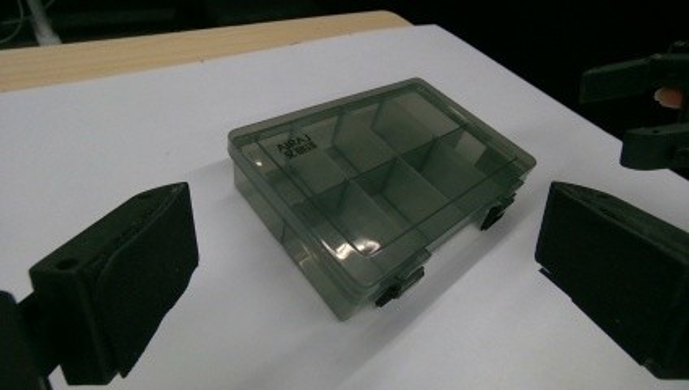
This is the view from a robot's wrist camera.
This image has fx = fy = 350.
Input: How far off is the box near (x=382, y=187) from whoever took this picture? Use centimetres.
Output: 27.2
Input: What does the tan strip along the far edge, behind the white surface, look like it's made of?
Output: wood
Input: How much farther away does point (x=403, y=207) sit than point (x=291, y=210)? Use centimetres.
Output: 6.9
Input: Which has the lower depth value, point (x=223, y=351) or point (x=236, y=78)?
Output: point (x=223, y=351)
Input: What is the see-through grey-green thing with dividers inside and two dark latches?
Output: a compartment storage box
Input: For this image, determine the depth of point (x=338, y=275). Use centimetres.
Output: 17.8
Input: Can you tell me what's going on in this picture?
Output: A closed, translucent grey-green organizer box with several compartments sits on a white surface between two black gripper fingers, with another black gripper partly visible at the right.
